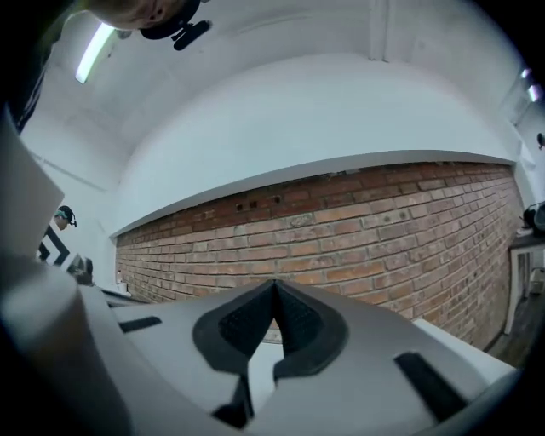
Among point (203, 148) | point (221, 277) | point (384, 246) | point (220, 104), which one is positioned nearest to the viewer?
point (384, 246)

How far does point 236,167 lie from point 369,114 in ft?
2.208

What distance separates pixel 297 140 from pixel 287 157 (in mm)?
98

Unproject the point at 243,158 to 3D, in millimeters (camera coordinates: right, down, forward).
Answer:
(-138, -257, 527)

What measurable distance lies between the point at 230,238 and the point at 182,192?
0.360 meters

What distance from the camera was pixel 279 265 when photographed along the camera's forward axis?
0.505 metres

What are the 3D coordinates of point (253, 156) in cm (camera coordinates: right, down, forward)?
(-9.1, -26.1, 51.4)

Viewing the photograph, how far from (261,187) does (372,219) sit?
517 mm

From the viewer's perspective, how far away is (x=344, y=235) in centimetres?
46.8

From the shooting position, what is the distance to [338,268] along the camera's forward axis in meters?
0.440

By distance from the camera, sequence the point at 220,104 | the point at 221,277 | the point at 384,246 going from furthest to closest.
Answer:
the point at 220,104
the point at 221,277
the point at 384,246

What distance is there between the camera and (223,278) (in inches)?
21.77

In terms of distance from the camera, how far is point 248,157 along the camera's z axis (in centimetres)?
51.9

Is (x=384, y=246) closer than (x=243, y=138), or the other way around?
(x=384, y=246)

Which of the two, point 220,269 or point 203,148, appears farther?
point 203,148

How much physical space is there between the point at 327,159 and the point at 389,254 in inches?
17.27

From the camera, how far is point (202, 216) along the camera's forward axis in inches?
27.21

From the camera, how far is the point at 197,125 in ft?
2.576

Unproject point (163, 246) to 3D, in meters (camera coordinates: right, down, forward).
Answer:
(-0.787, 0.208, 0.737)

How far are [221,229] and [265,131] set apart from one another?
20.76 inches

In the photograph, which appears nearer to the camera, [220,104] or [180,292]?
[180,292]

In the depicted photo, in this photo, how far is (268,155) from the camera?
0.491 meters

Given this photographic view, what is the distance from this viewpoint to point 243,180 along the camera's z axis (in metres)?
0.503
